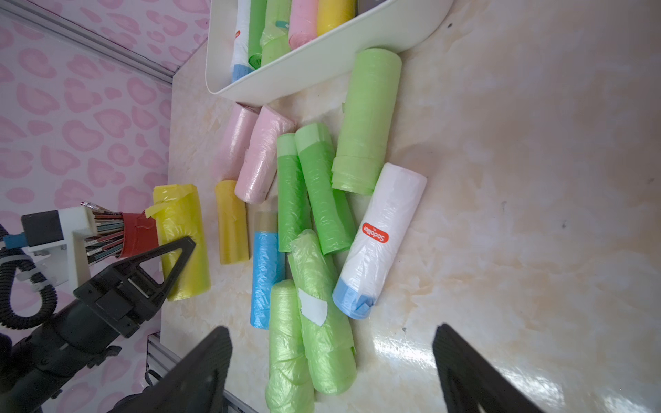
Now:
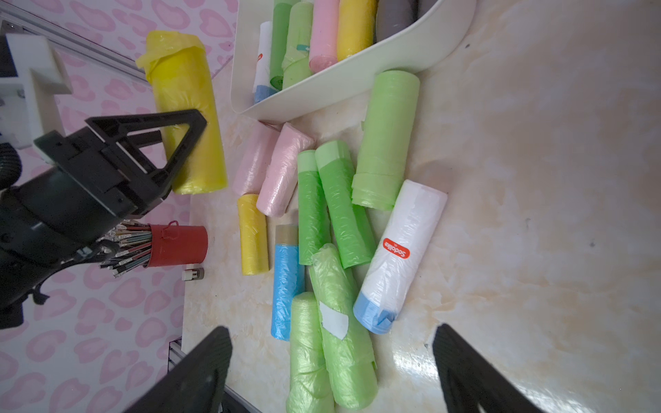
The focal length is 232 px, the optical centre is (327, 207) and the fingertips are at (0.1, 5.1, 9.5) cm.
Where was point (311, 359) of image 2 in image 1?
[290, 347]
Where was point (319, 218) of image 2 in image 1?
[299, 204]
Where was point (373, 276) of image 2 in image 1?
[352, 261]
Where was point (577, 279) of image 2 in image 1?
[548, 260]
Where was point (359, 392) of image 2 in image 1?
[338, 378]
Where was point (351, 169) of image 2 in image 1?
[331, 153]
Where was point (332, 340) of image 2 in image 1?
[311, 327]
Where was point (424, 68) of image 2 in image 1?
[407, 48]
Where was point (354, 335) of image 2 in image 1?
[333, 321]
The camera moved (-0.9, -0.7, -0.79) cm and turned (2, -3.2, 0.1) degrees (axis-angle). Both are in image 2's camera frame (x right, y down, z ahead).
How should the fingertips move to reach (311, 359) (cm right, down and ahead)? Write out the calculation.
Same point in image 1: (290, 347)
Lens distortion: small
Corrected for the turn = (290, 347) rotated by (-2, 3.2, -0.1) degrees = (303, 357)
Disparity in x = 303 - 311 = -8 px, too small to triangulate
Depth ≈ 27.9 cm
Right of the camera ≈ -2.0 cm
Down from the camera ≈ 17.1 cm
From the fingertips = (right, down, depth) - fingertips = (-2.0, 17.1, 27.9) - (0.1, 5.1, 9.5) = (-2.1, 12.0, 18.4) cm
If I closed now, would that point be between the fingertips? no
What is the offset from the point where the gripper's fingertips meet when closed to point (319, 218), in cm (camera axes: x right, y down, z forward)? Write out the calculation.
Same point in image 1: (299, 204)
Lens distortion: small
Corrected for the turn = (299, 204) rotated by (-2, 3.2, -0.1) degrees = (312, 212)
Disparity in x = 312 - 319 = -7 px, too small to triangulate
Depth ≈ 30.6 cm
Right of the camera = (x - centre x) × depth / focal length = (319 - 327) × 30.6 / 232 = -1.1 cm
Down from the camera = (y - centre y) × depth / focal length = (218 - 207) × 30.6 / 232 = 1.5 cm
From the fingertips = (right, down, depth) - fingertips = (-1.1, 1.5, 30.6) - (0.1, 5.1, 9.5) = (-1.2, -3.6, 21.1) cm
If I closed now, would that point be between the fingertips? no
